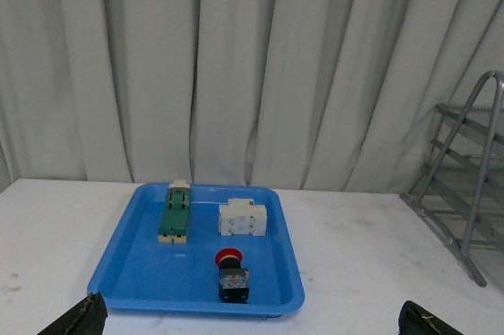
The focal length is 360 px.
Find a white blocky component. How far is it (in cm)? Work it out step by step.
Location: (241, 216)
Edges: (218, 216), (267, 216)
Size in the image = 267 - 218 = 49 px
Real size ≈ 7.8 cm
Distance = focal length × real size / size in the image = 360 × 7.8 / 49 = 57.3 cm
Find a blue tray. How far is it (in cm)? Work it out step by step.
Location: (144, 274)
Edges: (107, 245), (293, 253)
Size in the image = √((293 - 107)² + (253 - 245)²) = 186 px
Real size ≈ 25.8 cm
Distance = focal length × real size / size in the image = 360 × 25.8 / 186 = 49.9 cm
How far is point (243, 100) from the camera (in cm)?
62.5
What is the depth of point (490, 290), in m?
0.50
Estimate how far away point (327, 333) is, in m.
0.43
